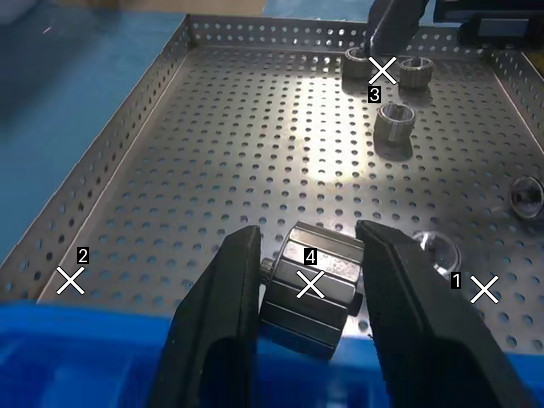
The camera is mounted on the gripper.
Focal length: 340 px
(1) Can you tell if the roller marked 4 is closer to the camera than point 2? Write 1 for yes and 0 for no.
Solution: 1
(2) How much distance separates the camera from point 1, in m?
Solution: Approx. 0.225 m
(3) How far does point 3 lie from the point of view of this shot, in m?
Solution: Approx. 0.412 m
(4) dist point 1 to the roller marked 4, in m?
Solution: Approx. 0.193 m
